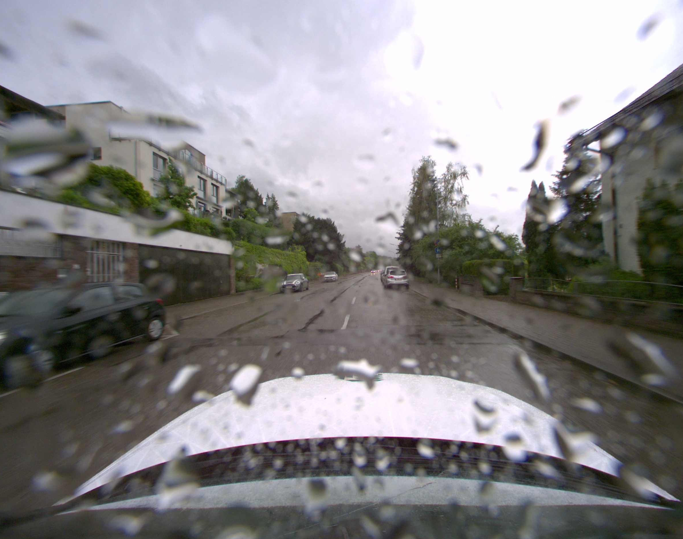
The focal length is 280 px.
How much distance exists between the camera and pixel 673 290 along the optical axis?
587 cm

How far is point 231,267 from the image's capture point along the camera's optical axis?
19.5 meters

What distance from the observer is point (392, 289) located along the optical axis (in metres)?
20.5

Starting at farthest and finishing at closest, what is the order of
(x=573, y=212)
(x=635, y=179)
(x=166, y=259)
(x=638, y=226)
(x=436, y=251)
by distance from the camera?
(x=436, y=251)
(x=573, y=212)
(x=166, y=259)
(x=635, y=179)
(x=638, y=226)

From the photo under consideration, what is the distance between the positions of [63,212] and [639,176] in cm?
1932

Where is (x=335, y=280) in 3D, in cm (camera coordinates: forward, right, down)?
(4035, -79, 163)

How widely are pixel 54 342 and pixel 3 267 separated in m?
5.08

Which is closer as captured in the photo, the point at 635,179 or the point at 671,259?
the point at 671,259

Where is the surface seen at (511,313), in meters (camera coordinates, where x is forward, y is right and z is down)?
(8.07, 5.10, 1.32)

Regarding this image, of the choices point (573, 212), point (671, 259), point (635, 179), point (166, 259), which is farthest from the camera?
point (573, 212)

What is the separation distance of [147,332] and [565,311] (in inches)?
436

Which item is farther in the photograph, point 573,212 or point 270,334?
point 573,212

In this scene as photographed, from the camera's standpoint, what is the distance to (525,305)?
9.19 m

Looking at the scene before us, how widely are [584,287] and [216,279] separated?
18011mm

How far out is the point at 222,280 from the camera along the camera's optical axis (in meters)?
18.4

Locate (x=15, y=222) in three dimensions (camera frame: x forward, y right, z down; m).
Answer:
(7.83, -8.60, -1.22)

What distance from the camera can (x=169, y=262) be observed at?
13598 millimetres

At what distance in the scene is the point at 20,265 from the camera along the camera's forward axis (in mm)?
7919

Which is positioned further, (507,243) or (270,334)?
(507,243)

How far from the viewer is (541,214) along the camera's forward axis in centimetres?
1488

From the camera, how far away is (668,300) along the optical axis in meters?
6.02

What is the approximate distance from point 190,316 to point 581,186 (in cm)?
2003

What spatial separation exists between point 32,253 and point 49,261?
389mm
